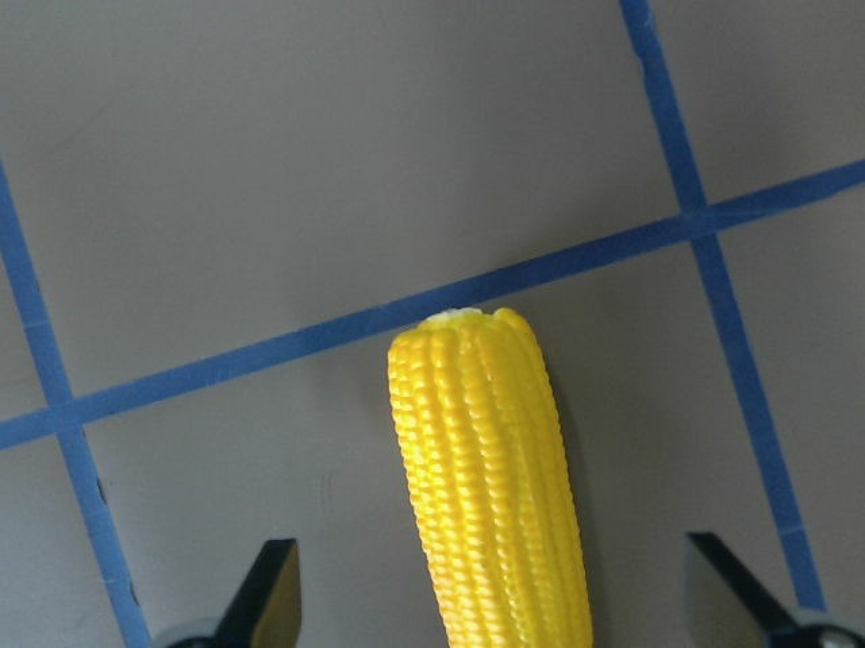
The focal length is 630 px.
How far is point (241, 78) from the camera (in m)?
0.219
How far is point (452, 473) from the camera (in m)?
0.185
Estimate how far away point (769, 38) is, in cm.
21.7
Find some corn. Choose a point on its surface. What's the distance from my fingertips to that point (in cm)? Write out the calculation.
Where the fingertips would meet: pixel (484, 550), depth ≈ 16.0 cm
Corn: pixel (492, 474), depth ≈ 18.5 cm
Ahead = object depth - fingertip depth = 18.5 - 16.0 = 2.5 cm
Right of the fingertips ≈ 0.4 cm
Down from the fingertips ≈ -1.3 cm
Distance = sqrt(ahead^2 + right^2 + down^2) = sqrt(2.5^2 + 0.4^2 + (-1.3)^2) = 2.8 cm
